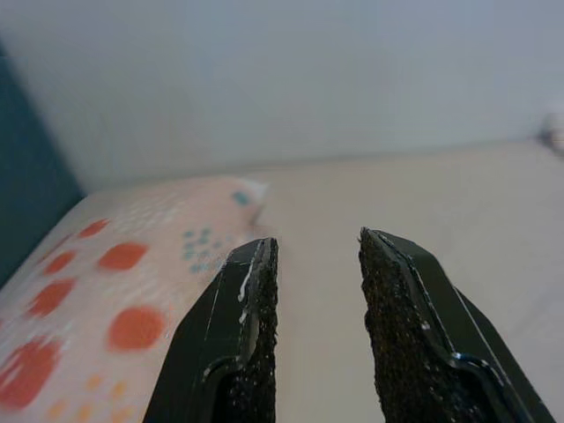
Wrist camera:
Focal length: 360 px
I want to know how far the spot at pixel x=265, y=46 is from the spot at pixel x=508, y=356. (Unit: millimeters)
around 885 millimeters
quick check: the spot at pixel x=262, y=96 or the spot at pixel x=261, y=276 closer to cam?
the spot at pixel x=261, y=276
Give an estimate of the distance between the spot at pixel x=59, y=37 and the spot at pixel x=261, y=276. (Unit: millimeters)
around 1014 millimeters
